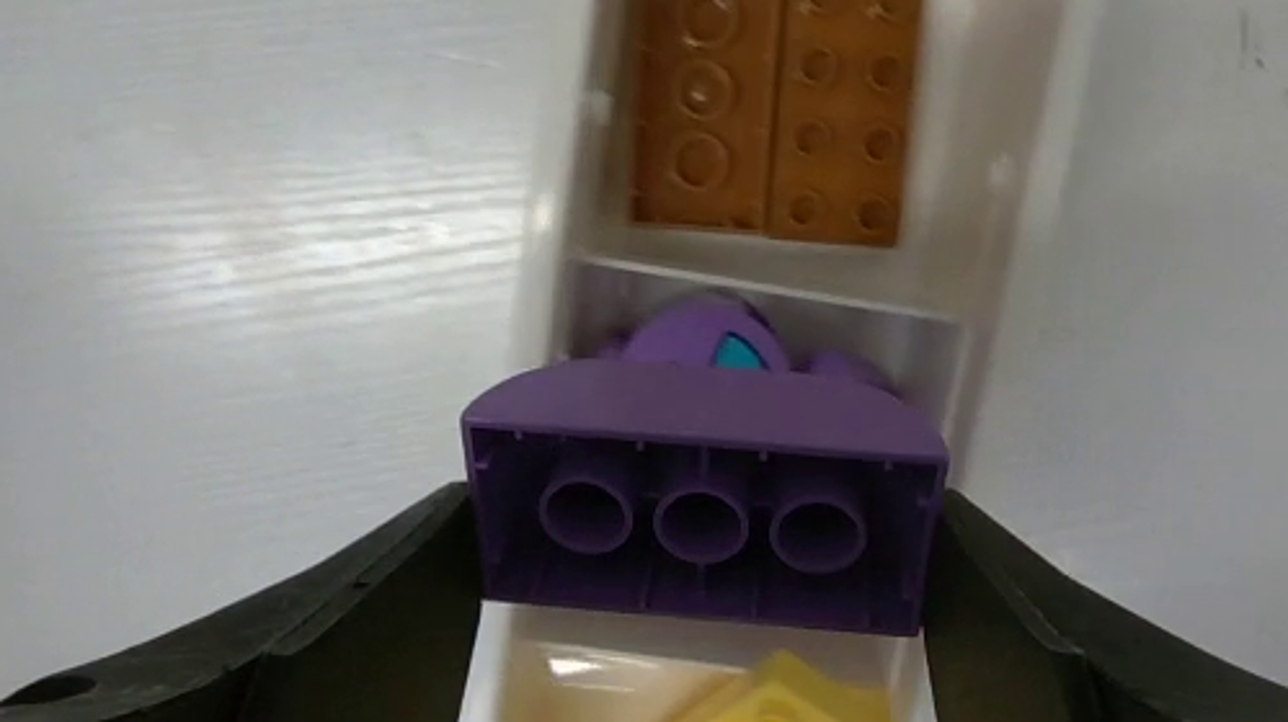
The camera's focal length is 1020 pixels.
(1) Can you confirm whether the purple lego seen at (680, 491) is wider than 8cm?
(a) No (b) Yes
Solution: a
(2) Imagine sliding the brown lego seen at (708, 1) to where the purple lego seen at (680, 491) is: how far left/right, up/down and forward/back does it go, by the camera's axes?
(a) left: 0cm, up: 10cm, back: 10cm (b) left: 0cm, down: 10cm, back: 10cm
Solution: b
